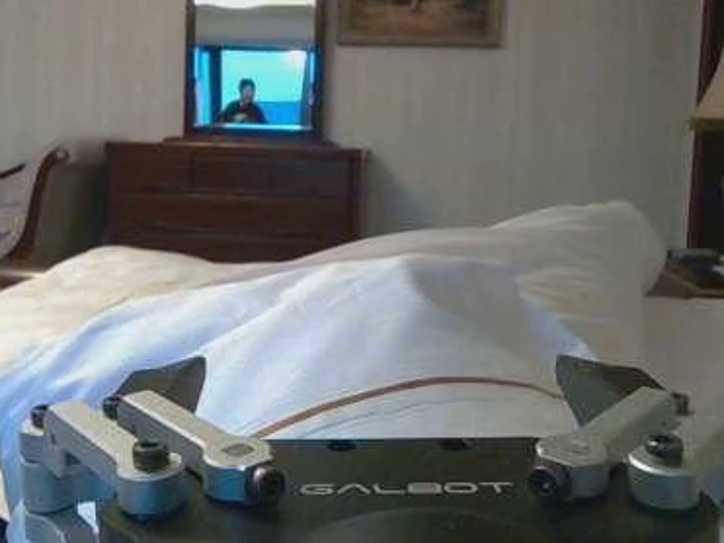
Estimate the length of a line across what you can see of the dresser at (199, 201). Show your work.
Physical size ≈ 110.4 cm
Opposite edges: (108, 201), (360, 201)
Size in the image = 360 − 108 = 252 px
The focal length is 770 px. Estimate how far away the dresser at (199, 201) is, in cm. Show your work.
Distance = focal length × physical size ÷ size in the image = 770 × 110.4 ÷ 252 = 337.3 cm
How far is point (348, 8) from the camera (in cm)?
366.0
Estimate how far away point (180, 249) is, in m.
3.363
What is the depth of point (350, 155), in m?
3.246
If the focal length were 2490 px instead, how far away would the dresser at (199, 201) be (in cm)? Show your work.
Distance = focal length × physical size ÷ size in the image = 2490 × 110.4 ÷ 252 = 1090.9 cm
